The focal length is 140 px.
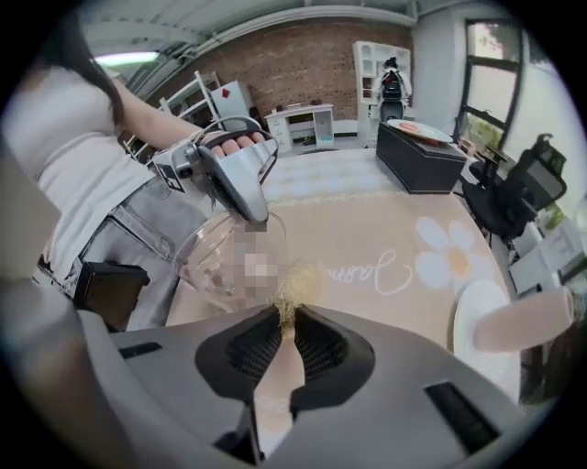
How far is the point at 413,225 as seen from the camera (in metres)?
0.19

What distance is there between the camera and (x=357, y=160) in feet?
1.11

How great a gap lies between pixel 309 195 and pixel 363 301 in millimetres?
221

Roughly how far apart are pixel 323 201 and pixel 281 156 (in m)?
2.68

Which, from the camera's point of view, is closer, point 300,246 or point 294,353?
point 294,353

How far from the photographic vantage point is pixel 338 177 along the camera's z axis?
30.4cm

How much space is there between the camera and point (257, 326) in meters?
0.07

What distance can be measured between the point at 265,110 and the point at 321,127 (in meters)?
1.19

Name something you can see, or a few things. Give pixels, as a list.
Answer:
- yellowish fibre scrubber [295,287]

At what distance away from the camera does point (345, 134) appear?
2421 millimetres

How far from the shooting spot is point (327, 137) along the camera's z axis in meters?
2.34

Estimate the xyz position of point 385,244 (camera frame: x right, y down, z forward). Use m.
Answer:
(0.143, 0.010, 0.183)

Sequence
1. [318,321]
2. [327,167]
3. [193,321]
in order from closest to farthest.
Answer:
[318,321] < [193,321] < [327,167]

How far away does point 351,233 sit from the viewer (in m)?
0.21

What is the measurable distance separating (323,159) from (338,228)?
0.867 ft

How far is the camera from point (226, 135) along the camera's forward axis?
137 millimetres

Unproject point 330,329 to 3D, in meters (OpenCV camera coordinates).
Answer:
(0.023, 0.052, 0.068)

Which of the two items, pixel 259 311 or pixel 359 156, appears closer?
pixel 259 311
